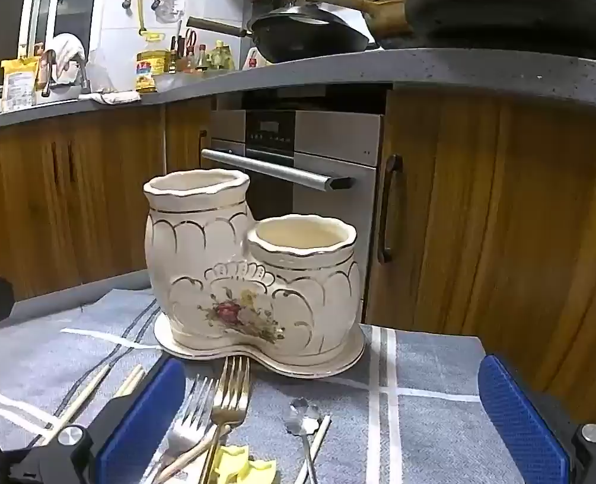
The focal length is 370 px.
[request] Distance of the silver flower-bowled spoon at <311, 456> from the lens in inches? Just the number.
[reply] 8
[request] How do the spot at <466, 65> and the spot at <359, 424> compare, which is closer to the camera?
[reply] spot at <359, 424>
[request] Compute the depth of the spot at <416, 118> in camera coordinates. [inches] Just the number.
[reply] 17
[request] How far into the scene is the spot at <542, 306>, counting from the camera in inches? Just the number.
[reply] 13
